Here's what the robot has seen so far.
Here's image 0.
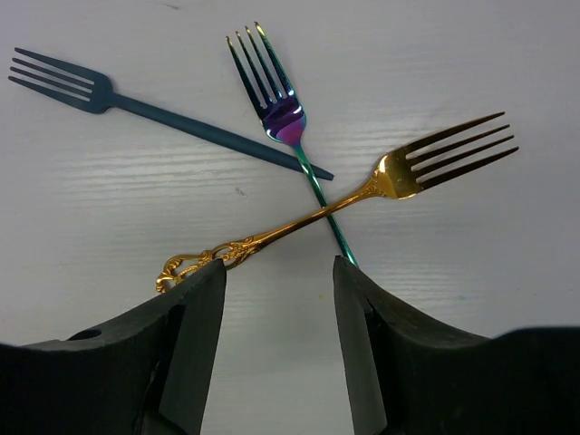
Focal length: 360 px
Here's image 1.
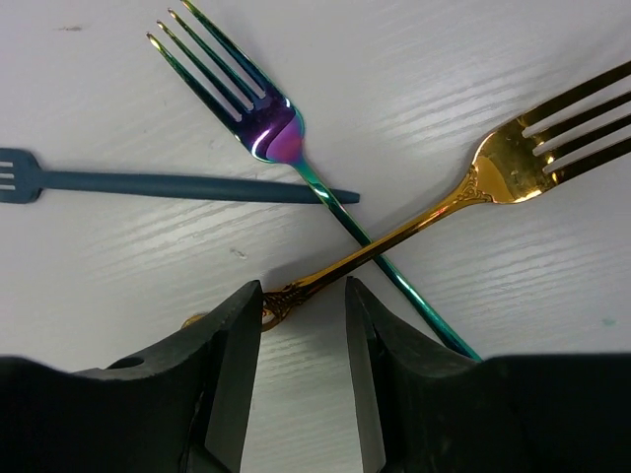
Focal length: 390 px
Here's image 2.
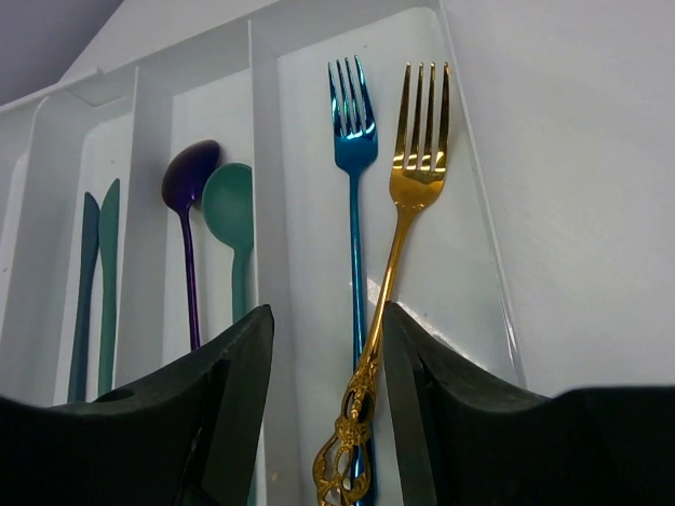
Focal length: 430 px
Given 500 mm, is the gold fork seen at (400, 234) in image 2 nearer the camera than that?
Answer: Yes.
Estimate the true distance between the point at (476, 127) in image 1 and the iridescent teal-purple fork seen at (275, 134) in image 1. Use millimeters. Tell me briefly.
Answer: About 73 mm, straight-line.
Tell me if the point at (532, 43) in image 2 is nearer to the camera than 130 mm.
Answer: No.
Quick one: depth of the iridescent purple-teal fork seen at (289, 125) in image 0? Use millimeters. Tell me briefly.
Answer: It's 198 mm away.
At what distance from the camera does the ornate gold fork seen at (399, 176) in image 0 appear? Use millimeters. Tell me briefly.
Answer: 200 mm.
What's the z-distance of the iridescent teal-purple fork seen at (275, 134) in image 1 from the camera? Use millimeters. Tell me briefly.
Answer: Somewhere near 145 mm.
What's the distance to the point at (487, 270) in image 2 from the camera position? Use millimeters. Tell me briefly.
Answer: It's roughly 184 mm from the lens.
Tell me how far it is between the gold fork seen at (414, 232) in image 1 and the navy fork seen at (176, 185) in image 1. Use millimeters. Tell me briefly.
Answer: I get 94 mm.
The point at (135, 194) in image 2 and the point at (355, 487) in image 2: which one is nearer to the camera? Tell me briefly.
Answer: It's the point at (355, 487) in image 2.
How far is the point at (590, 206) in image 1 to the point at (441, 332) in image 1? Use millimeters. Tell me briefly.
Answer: Close to 71 mm.
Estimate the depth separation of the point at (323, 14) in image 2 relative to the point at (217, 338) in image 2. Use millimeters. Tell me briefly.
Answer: It's 131 mm deeper.
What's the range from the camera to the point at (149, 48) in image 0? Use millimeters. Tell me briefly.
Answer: I'd estimate 199 mm.
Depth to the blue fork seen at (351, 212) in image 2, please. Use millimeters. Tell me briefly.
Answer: Around 212 mm.
